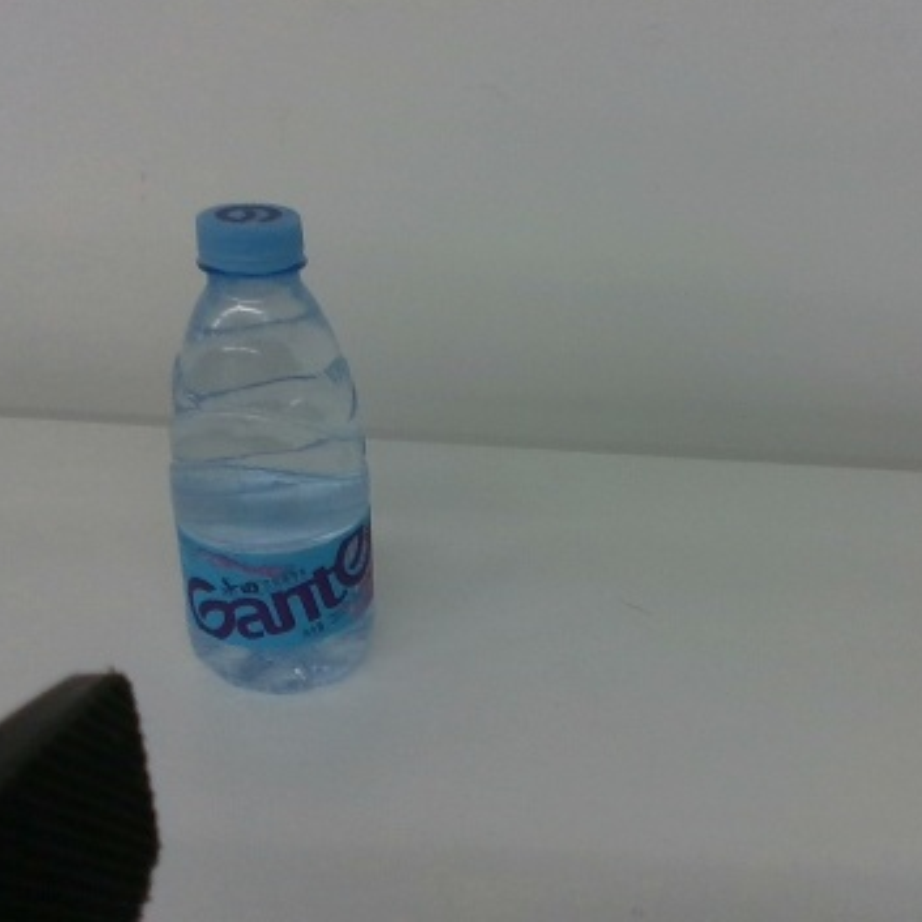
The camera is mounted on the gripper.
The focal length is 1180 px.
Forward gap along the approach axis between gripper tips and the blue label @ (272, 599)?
Around 10.4 inches forward.
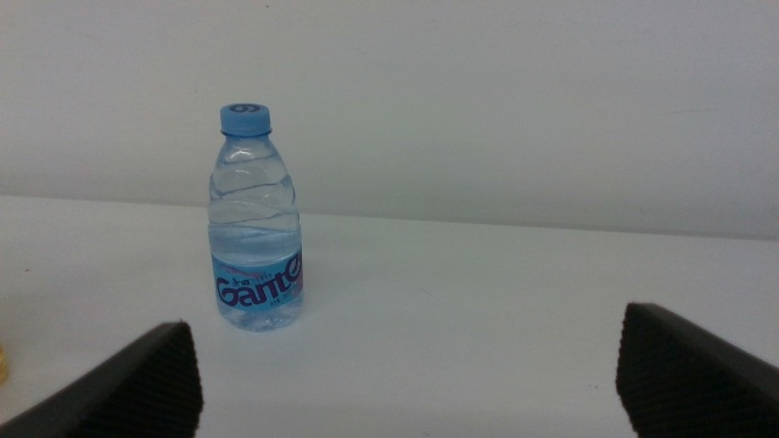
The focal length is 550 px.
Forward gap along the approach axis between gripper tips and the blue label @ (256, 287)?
Around 10.4 inches forward.
